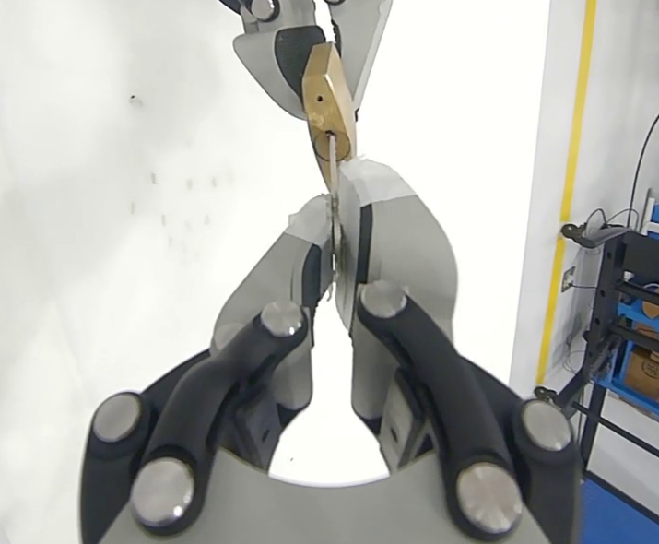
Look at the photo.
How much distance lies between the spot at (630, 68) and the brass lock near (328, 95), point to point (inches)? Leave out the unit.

106.7

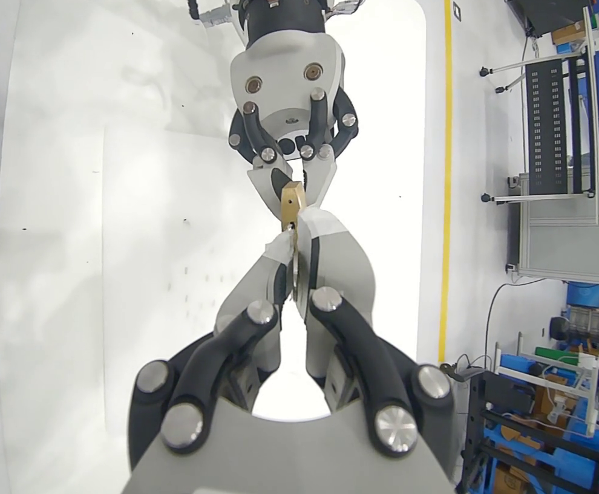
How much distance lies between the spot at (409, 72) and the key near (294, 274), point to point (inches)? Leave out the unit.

22.0

